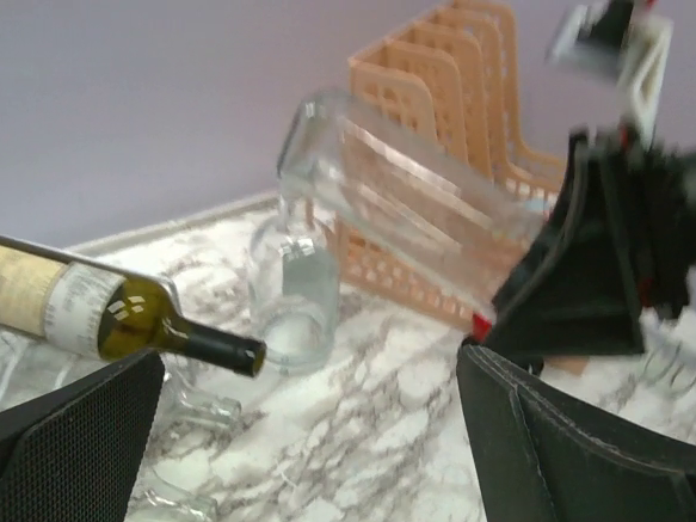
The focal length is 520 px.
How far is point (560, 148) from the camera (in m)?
0.82
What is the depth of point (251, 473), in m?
0.47
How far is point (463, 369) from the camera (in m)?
0.15
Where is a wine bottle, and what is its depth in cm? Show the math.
Location: (11, 283)
Endpoints: (72, 352), (99, 263)
Apparent size = √((99 - 72)² + (352 - 263)²) = 93 px
True size ≈ 7.1 cm
Distance from the camera = focal length · true size / apparent size = 520 · 7.1 / 93 = 39.7 cm
